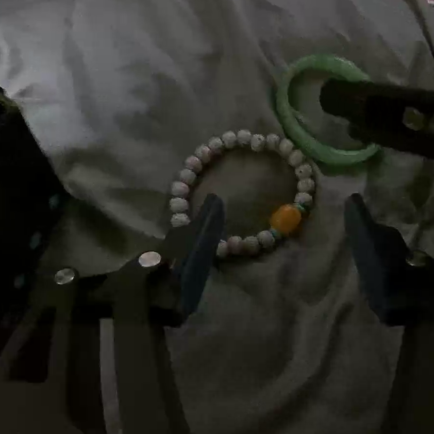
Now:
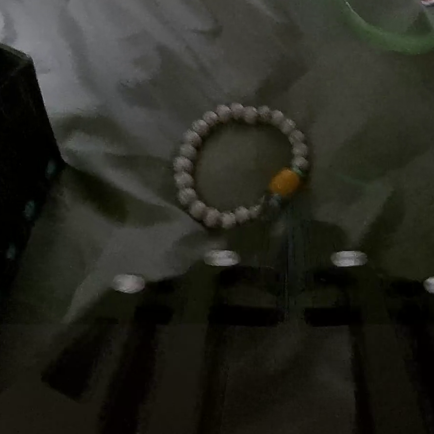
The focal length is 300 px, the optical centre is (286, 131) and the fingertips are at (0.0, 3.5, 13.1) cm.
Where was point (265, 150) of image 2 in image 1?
[270, 182]
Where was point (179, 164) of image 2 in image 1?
[175, 196]
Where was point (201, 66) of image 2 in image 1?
[200, 93]
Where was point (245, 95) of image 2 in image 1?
[246, 124]
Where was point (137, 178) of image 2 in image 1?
[135, 211]
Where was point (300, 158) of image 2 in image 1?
[304, 194]
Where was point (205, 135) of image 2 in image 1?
[203, 166]
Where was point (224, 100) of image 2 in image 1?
[225, 128]
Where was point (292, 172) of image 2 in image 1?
[293, 208]
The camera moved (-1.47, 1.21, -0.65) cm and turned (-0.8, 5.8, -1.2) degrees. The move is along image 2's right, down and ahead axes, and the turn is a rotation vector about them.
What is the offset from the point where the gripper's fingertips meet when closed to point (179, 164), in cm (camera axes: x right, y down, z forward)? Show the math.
In image 1: (175, 196)
Lens distortion: small
Without the rotation = (175, 196) rotated by (0.8, -5.8, 1.2) degrees = (138, 192)
Shift in x = 138 - 179 = -41 px
Pixels from centre = 138 - 286 = -148 px
Depth = (focal length × move right - pixels from centre × move ahead) / shift = (300 × (-1.47) - (-148) × (-0.65)) / (-41) = (-441 - 96.2) / (-41) = -537.2 / (-41) = 13.1 cm
Right of the camera ≈ -4.9 cm
Down from the camera ≈ 1.5 cm
From the fingertips = (right, down, depth) - fingertips = (-4.9, 1.5, 13.1) - (0.0, 3.5, 13.1) = (-4.9, -2.0, 0.0) cm
Would closing now pinch that exact spot? no
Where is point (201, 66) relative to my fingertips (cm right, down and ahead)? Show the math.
In image 1: (200, 93)
Lens distortion: small
Without the rotation = (200, 93) rotated by (0.8, -5.8, 1.2) degrees = (167, 85)
Shift in x = 167 - 201 = -34 px
Pixels from centre = 167 - 286 = -119 px
Depth = (focal length × move right - pixels from centre × move ahead) / shift = (300 × (-1.47) - (-119) × (-0.65)) / (-34) = (-441 - 77.35) / (-34) = -518.35 / (-34) = 15.2 cm
Right of the camera ≈ -4.5 cm
Down from the camera ≈ -3.4 cm
From the fingertips = (right, down, depth) - fingertips = (-4.5, -3.4, 15.2) - (0.0, 3.5, 13.1) = (-4.5, -6.9, 2.1) cm
Would closing now pinch that exact spot? no
